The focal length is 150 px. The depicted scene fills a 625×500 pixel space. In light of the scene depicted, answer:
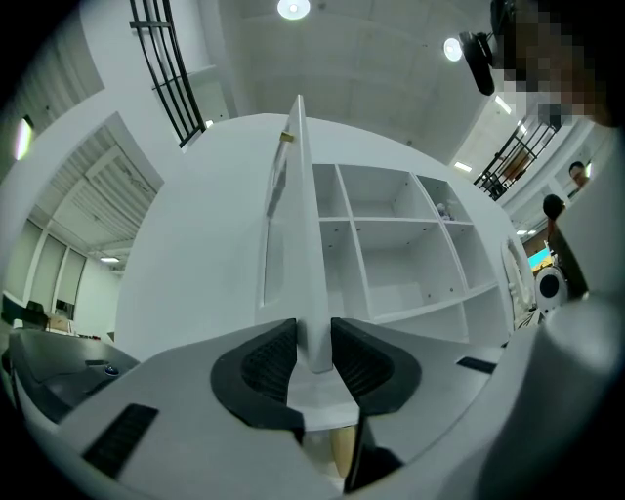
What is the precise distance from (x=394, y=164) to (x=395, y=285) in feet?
3.573

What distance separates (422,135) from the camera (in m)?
3.483

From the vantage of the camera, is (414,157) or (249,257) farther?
(414,157)

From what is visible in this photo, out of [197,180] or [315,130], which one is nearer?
[197,180]

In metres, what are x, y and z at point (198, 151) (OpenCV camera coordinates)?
(-1.178, -1.011, 1.134)

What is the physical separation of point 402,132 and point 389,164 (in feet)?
14.956

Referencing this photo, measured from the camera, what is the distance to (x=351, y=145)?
119.1 cm

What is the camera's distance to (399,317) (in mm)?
349

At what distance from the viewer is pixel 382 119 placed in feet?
11.341

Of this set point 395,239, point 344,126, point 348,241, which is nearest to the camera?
point 348,241

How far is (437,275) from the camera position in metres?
0.525

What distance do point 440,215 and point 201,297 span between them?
3.885 feet

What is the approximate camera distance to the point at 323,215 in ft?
2.464

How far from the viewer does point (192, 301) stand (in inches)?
22.06

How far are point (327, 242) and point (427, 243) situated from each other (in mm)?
468

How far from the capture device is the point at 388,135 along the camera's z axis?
375.7 cm

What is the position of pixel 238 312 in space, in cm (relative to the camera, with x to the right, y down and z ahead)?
(-31.2, 26.7, 55.8)
